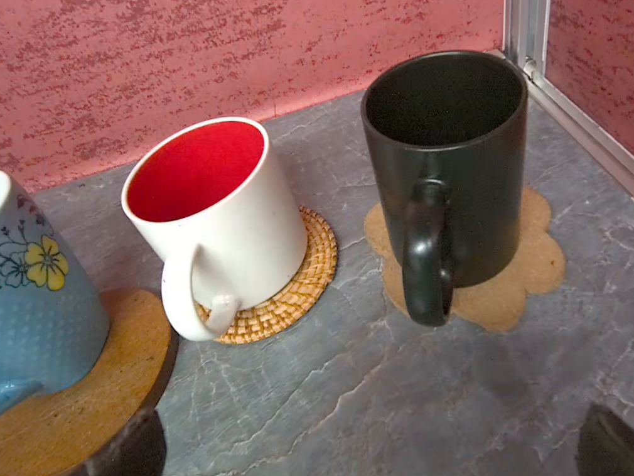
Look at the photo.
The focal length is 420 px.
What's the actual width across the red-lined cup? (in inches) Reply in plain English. A grasp on the red-lined cup requires a jaw opening of about 3.0 in.
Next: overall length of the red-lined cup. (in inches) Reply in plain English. The estimated length of the red-lined cup is 4.4 in.
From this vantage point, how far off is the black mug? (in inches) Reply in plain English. The camera is separated from the black mug by 9.8 in.
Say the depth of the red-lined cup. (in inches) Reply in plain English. The red-lined cup has a depth from the camera of 10.9 in.
